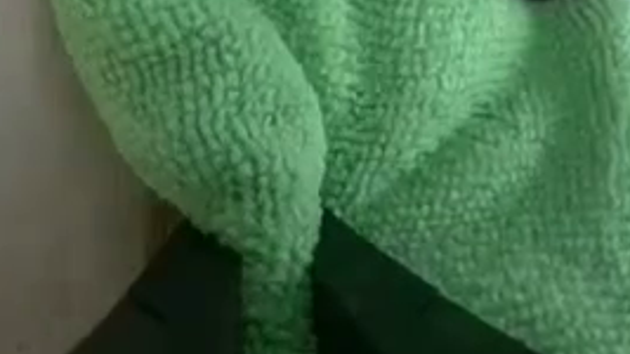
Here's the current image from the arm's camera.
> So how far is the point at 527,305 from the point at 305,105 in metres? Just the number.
0.046
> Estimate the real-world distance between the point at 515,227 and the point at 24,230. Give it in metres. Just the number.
0.071
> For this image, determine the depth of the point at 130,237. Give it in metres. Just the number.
0.104
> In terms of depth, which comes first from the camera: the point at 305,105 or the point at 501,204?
point at 305,105
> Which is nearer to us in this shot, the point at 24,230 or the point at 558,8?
point at 24,230
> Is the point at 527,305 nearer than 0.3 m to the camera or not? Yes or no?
Yes
